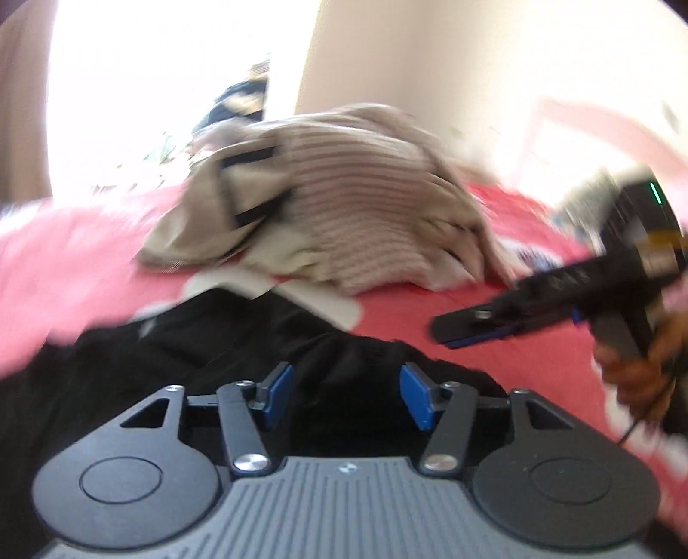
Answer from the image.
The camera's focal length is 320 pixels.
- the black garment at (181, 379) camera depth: 8.1 inches.
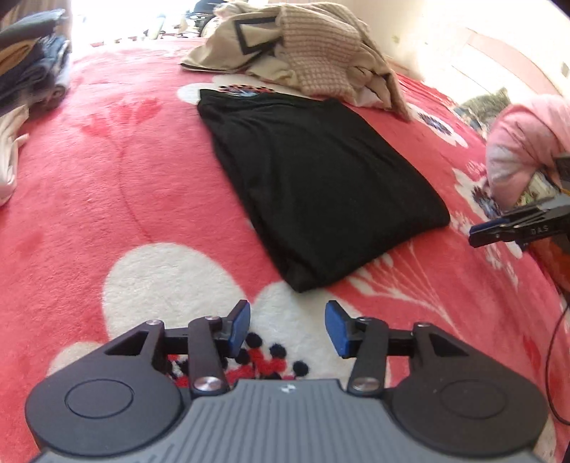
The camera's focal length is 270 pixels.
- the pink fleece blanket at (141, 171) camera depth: 8.7 inches.
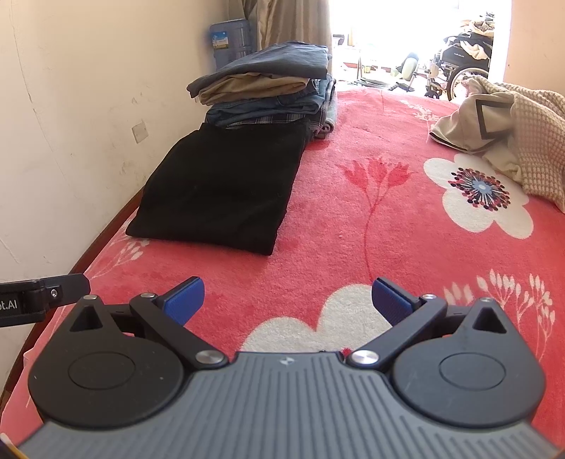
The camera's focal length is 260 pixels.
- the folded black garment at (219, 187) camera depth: 14.3 inches.
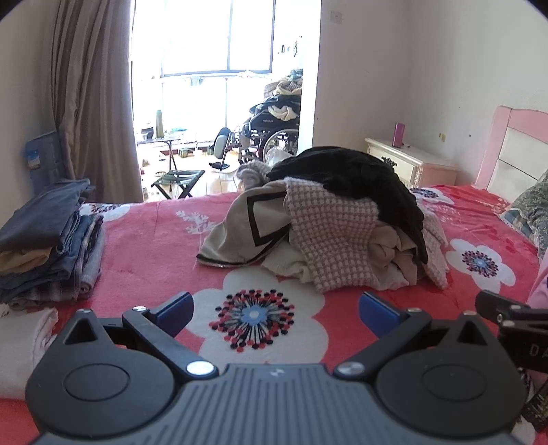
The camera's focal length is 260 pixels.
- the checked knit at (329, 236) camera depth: 19.8 inches.
